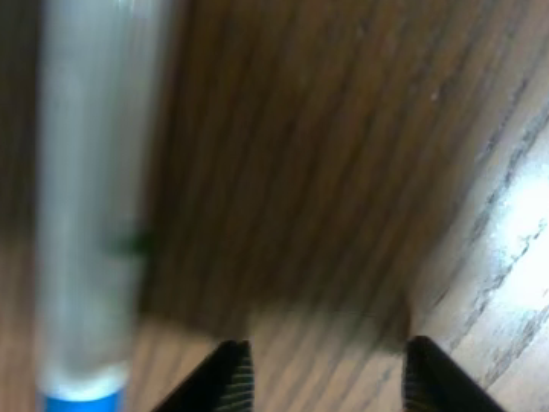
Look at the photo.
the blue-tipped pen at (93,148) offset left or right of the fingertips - 43 mm to the left.
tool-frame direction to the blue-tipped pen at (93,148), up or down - Up.
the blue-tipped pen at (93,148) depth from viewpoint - 92 mm.
